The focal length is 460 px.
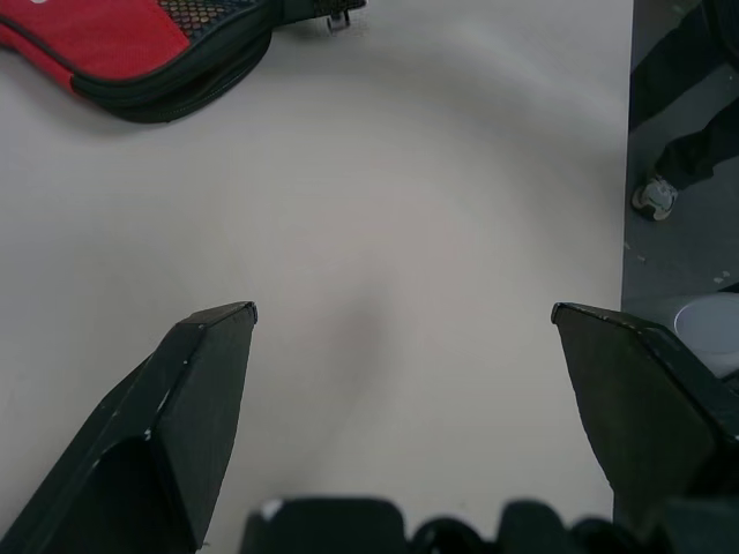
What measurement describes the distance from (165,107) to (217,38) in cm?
4.5

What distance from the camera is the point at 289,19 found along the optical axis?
25.1 centimetres

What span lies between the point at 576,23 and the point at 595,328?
34.9 cm

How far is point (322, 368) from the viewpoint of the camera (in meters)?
0.17

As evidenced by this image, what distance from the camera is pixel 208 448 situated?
71 mm

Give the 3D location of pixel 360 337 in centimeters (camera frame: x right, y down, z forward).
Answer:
(-0.4, 2.3, 18.2)

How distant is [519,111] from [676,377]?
9.68 inches

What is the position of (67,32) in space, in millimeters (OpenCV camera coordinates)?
(-142, -116, 210)

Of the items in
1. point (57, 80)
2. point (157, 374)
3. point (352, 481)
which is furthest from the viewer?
point (57, 80)

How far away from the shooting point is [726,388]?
6.4 cm

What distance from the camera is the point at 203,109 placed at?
229 mm

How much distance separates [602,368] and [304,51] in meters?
0.25

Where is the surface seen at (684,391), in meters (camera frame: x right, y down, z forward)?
(0.044, 0.016, 0.063)

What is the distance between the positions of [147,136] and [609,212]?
242 millimetres

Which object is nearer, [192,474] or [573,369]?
[192,474]

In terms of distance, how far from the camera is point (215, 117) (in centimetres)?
22.8

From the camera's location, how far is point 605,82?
0.31 metres

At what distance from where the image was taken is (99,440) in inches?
2.22

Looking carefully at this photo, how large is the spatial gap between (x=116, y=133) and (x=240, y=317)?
6.62 inches

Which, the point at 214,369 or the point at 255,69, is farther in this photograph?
the point at 255,69

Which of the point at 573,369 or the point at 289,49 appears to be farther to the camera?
the point at 289,49

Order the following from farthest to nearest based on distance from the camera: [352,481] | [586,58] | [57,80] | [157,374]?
[586,58], [57,80], [352,481], [157,374]

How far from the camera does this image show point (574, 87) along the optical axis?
30.0 cm
